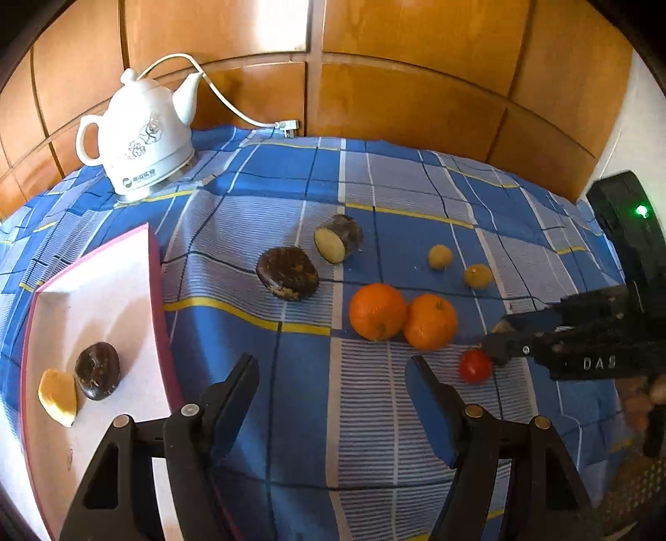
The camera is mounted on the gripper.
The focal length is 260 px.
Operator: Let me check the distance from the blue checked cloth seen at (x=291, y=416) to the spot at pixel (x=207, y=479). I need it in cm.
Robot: roughly 9.9cm
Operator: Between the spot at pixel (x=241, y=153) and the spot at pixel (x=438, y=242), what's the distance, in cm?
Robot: roughly 31.7cm
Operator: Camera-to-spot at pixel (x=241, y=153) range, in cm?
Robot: roughly 34.3cm
